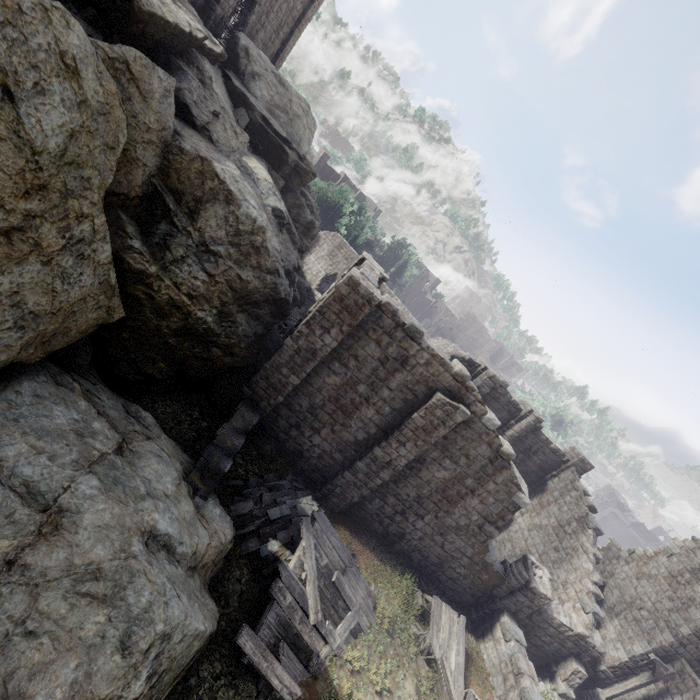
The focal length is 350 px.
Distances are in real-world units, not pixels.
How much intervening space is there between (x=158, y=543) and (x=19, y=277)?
556 cm

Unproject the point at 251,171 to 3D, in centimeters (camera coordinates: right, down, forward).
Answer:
(-356, -643, 1258)

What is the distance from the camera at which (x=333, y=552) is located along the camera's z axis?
10820 millimetres

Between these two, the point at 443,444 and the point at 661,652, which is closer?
the point at 443,444

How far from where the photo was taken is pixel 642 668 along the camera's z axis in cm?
1820

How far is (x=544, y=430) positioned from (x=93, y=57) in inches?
2848

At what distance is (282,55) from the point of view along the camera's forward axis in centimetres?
2367

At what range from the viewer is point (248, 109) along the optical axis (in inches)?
637

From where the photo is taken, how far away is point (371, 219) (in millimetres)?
49125

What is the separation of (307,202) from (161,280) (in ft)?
46.4

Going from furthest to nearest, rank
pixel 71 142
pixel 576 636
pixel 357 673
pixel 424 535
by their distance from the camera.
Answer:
pixel 576 636, pixel 424 535, pixel 357 673, pixel 71 142

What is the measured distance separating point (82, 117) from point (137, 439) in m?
6.78

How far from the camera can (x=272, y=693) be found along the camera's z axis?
7.88 meters

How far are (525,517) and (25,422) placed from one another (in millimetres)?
26059

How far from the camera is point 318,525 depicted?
1064cm

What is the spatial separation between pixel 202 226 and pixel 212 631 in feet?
32.4

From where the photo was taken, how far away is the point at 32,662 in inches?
187

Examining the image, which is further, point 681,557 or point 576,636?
point 681,557

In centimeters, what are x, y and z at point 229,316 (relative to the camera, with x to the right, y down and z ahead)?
(-395, -109, 1144)

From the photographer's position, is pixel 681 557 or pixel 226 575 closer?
pixel 226 575

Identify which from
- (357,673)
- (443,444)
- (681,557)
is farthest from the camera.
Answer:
(681,557)

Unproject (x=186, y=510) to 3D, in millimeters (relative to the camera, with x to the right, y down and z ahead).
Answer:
(-3770, 3695, 8070)

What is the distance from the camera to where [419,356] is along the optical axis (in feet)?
39.2
